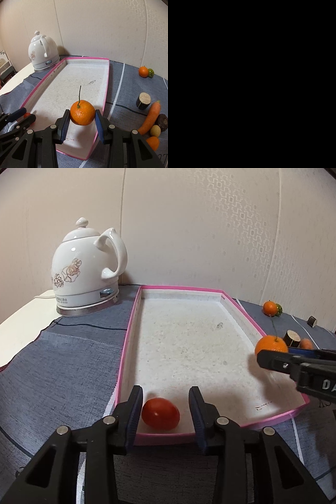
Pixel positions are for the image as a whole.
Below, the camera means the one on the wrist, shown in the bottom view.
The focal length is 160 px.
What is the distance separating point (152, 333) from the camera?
0.229 metres

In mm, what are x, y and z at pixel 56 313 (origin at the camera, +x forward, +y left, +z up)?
(277, 237, 53)

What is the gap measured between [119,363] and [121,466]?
0.372 ft

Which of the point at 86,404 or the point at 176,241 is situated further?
the point at 176,241

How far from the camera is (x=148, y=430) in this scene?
11.4cm

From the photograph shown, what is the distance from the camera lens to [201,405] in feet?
0.288

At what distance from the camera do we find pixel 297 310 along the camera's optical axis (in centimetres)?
36.6

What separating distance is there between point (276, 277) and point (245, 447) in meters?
0.432

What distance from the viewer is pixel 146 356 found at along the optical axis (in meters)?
0.188

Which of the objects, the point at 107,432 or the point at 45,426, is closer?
the point at 107,432

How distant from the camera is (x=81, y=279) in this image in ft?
0.776

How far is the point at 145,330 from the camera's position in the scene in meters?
0.235

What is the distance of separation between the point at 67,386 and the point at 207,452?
150 mm

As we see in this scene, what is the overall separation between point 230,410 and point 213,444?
8.7 centimetres

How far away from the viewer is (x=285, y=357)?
0.352 ft

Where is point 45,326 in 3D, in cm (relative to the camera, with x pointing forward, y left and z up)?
(23.3, 22.9, 2.2)

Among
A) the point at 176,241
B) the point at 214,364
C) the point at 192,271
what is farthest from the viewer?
the point at 192,271

